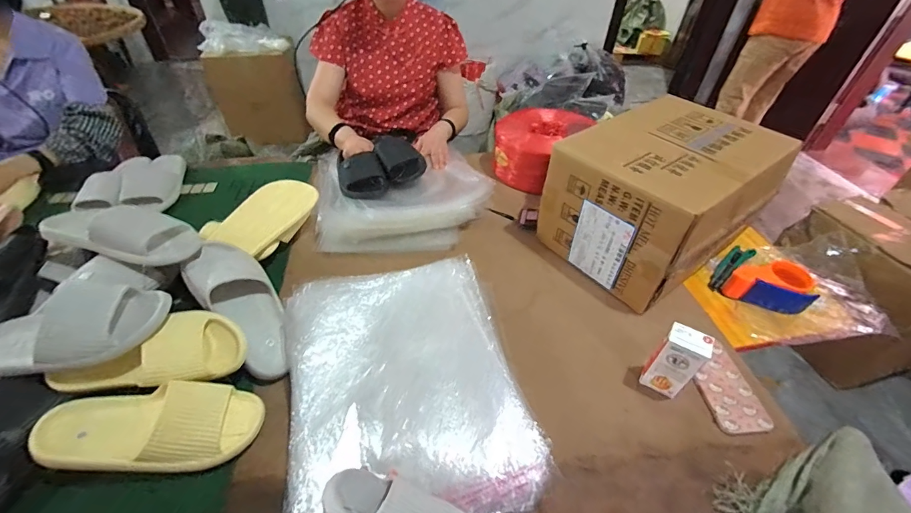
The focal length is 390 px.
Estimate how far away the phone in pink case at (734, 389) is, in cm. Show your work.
Opposite edges: (714, 341), (771, 430)
True size ≈ 17.3 cm
Size in pixels = √((771 − 714)² + (430 − 341)²) = 106 px
Distance from the camera = focal length × true size / size in pixels = 390 × 17.3 / 106 = 63.7 cm
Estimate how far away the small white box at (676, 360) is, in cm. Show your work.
Opposite edges: (698, 331), (657, 392)
True size ≈ 11.4 cm
Size in pixels = √((698 − 657)² + (392 − 331)²) = 73 px
Distance from the camera = focal length × true size / size in pixels = 390 × 11.4 / 73 = 60.9 cm
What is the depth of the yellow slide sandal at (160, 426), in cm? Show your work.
Opposite edges: (32, 427), (261, 426)
True size ≈ 30.0 cm
Size in pixels = √((261 − 32)² + (427 − 426)²) = 229 px
Distance from the camera = focal length × true size / size in pixels = 390 × 30.0 / 229 = 51.1 cm
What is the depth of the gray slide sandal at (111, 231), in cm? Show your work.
Opposite edges: (47, 217), (196, 253)
True size ≈ 25.8 cm
Size in pixels = √((196 − 47)² + (253 − 217)²) = 153 px
Distance from the camera = focal length × true size / size in pixels = 390 × 25.8 / 153 = 65.8 cm
